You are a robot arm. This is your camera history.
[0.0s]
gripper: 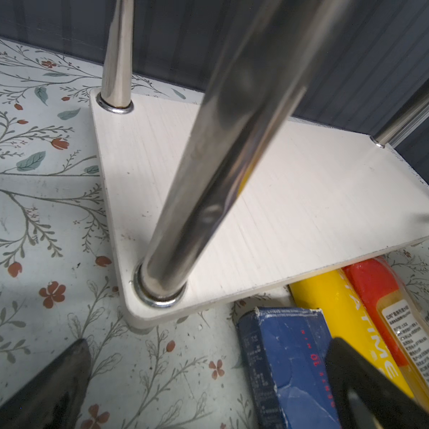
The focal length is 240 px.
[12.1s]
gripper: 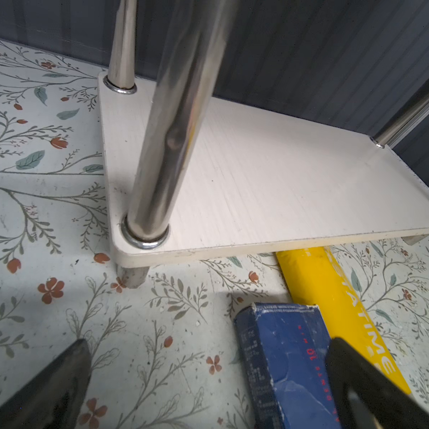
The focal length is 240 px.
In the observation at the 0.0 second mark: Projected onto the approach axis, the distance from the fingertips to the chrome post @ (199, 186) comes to 0.3 in.
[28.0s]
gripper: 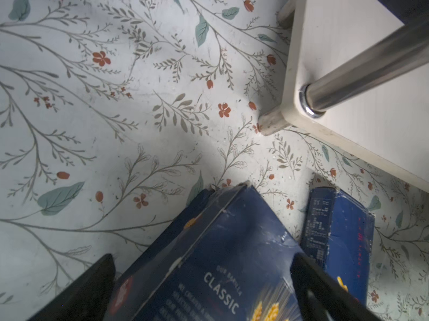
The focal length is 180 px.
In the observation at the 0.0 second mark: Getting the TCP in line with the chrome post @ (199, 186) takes 0.1 in to the left and 2.4 in up.
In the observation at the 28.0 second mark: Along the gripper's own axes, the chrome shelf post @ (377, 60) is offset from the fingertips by 4.2 in to the right, 3.5 in up and 2.4 in forward.
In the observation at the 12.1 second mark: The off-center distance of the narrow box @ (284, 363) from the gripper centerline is 2.1 in to the right.
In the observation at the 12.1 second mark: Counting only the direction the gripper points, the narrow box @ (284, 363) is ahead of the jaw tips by 1.7 in.
